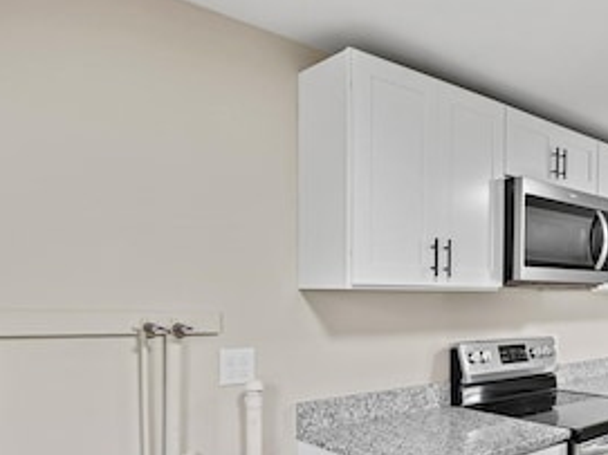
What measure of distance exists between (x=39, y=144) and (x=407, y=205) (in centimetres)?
113

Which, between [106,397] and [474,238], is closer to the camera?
[106,397]

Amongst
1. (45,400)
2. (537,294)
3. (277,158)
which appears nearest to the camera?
(45,400)

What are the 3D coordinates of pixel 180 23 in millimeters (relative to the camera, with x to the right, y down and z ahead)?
(-359, -626, 2224)

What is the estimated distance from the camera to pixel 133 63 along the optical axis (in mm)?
2128

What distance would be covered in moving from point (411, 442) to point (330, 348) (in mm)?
507

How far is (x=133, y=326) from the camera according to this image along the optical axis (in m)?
2.03

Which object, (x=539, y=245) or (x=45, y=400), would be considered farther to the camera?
(x=539, y=245)

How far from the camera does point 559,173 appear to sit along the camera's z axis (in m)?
2.85

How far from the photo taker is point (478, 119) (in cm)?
252

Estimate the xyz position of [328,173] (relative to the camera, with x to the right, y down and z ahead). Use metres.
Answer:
(0.10, -0.18, 2.25)

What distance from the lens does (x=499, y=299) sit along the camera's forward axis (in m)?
3.03

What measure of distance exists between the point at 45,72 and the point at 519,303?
227cm

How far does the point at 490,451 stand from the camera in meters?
1.92

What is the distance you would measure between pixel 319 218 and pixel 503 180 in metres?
0.85

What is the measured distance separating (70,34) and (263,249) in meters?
0.84

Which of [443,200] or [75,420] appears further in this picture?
[443,200]

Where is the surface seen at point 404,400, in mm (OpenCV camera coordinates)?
(427, 724, 2566)

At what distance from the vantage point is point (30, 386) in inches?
73.8

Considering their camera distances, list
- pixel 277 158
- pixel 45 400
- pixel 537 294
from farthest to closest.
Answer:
1. pixel 537 294
2. pixel 277 158
3. pixel 45 400

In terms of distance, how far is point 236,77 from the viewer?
7.59 feet

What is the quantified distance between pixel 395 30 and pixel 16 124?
1165 mm

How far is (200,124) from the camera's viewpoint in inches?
87.5
